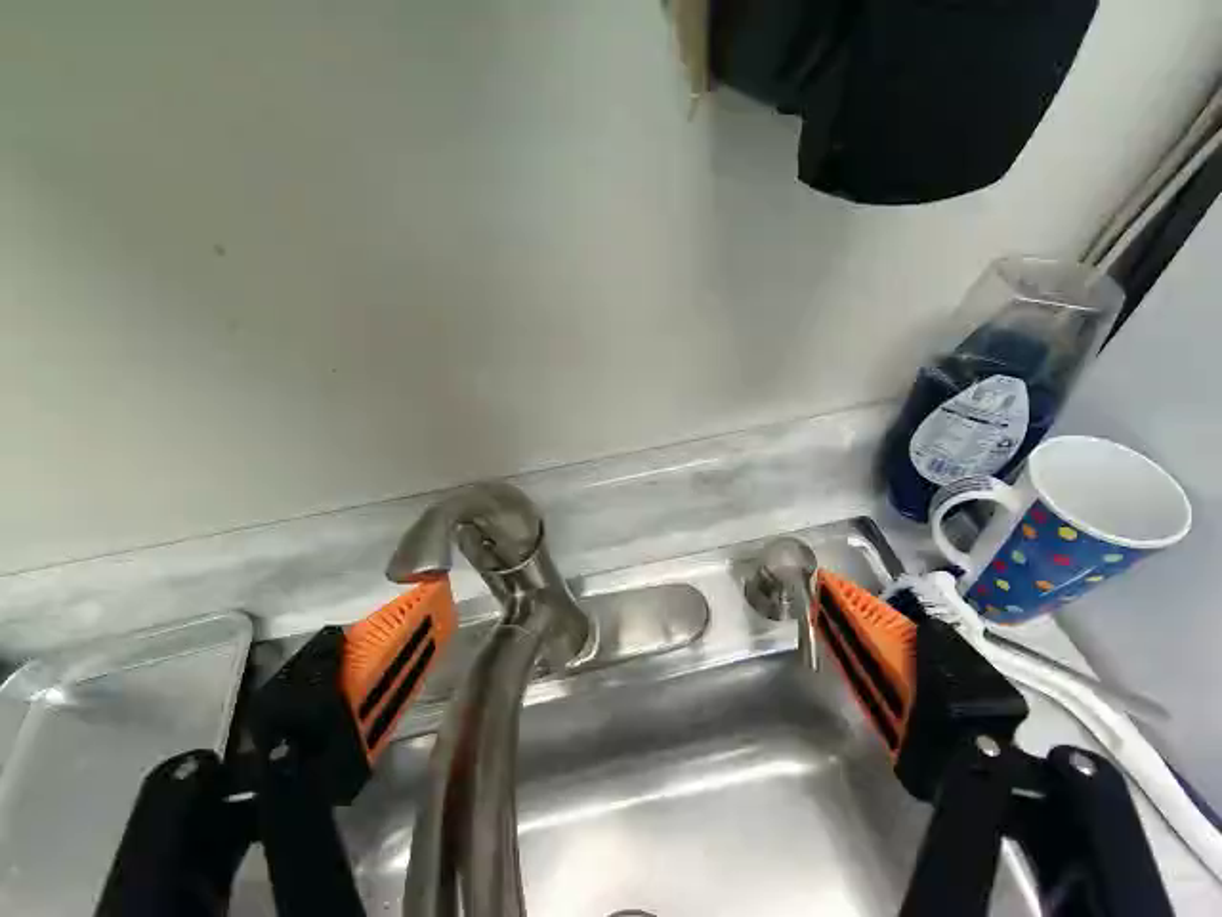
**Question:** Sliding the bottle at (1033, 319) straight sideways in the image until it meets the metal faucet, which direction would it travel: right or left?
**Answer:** left

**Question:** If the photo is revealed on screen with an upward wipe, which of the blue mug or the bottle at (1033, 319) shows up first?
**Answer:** the blue mug

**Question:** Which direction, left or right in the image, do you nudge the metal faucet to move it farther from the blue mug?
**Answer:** left

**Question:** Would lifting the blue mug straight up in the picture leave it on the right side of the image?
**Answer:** yes

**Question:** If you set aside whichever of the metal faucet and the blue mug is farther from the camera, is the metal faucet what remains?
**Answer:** yes

